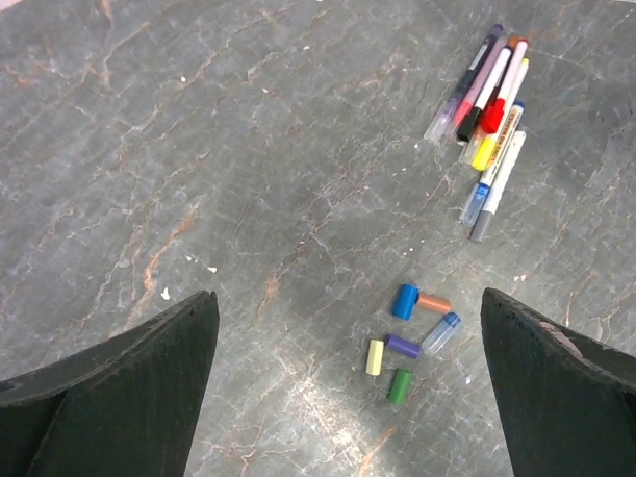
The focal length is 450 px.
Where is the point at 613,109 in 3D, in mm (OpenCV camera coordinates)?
(299, -130, 430)

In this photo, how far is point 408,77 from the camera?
17.30 inches

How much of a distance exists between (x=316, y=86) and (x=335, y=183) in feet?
0.322

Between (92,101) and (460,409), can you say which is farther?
(92,101)

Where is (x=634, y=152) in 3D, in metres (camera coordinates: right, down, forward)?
(0.317, -0.086, 0.425)

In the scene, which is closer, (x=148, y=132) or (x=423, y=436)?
(x=423, y=436)

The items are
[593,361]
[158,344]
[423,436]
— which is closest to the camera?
[593,361]

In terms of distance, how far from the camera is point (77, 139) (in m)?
0.440

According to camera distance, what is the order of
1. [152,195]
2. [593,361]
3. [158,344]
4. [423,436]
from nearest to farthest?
1. [593,361]
2. [158,344]
3. [423,436]
4. [152,195]

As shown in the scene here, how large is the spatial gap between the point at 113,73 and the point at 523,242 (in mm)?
425

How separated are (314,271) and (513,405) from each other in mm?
310

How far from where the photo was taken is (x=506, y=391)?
0.119m

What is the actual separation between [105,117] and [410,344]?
35.6cm

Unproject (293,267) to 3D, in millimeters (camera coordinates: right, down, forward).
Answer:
(-22, 27, 421)

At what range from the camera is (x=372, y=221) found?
42.4cm

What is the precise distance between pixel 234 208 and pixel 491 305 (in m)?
0.326

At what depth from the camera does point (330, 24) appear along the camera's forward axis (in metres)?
0.448

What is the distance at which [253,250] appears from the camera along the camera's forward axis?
42.3cm

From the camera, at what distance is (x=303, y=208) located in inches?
16.80

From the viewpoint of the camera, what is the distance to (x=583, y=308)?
0.408 metres

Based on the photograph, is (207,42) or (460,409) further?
(207,42)

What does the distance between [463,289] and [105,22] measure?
43.1cm

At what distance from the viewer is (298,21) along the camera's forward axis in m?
0.449
